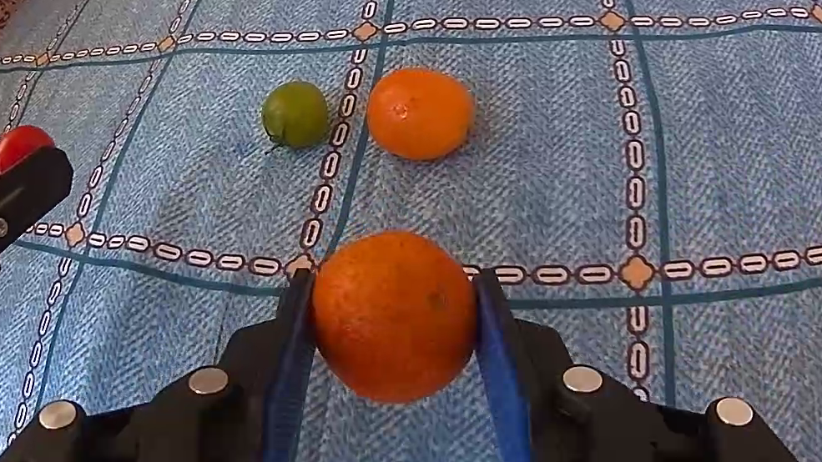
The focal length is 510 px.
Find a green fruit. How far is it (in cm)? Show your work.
Location: (296, 116)
Endpoints: (261, 114), (329, 114)
Size in pixels = 329 - 261 = 68 px
Real size ≈ 2.9 cm
Depth = focal length * real size / size in pixels = 510 * 2.9 / 68 = 21.8 cm
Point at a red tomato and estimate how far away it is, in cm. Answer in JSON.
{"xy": [18, 142], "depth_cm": 13.9}
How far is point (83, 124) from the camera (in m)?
0.270
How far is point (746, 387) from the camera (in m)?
0.130
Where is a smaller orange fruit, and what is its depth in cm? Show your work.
Location: (421, 112)
Endpoints: (368, 104), (471, 124)
Size in pixels = sqrt((471 - 368)^2 + (124 - 104)^2) = 105 px
Real size ≈ 4.1 cm
Depth = focal length * real size / size in pixels = 510 * 4.1 / 105 = 19.9 cm
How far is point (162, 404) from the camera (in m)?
0.071
